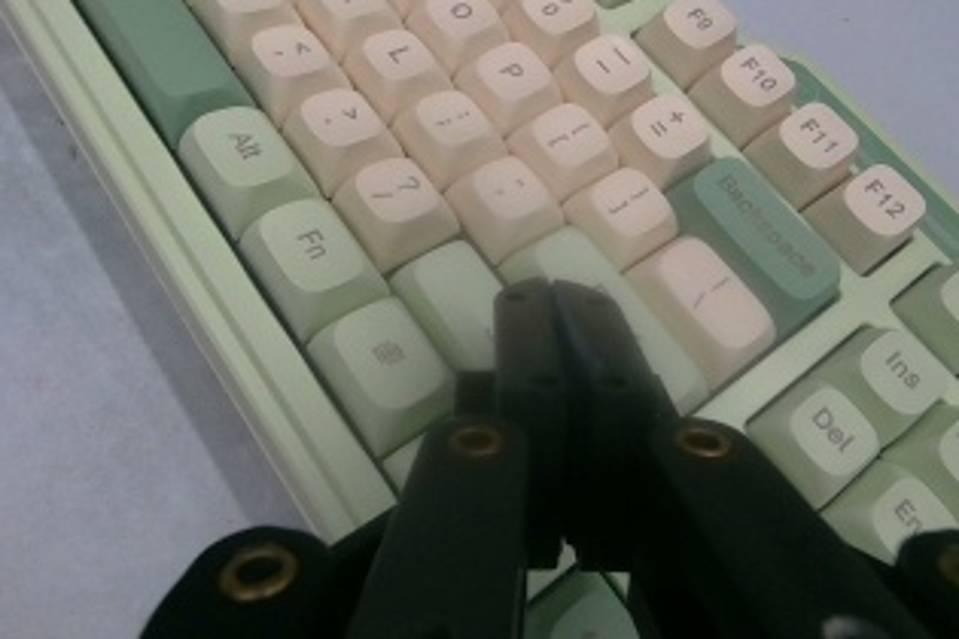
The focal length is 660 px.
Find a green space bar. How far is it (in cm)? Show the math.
Pixel: (181, 77)
Edge pixels: (112, 54), (186, 6)
Span in the image = √((186 - 112)² + (54 - 6)²) = 88 px
True span ≈ 1.7 cm
Depth = focal length · true span / span in the image = 660 · 1.7 / 88 = 12.8 cm
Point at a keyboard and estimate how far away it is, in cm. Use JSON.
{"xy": [391, 132], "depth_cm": 13.1}
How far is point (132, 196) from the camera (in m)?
0.12
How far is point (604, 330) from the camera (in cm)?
8.8
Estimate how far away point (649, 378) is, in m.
0.08
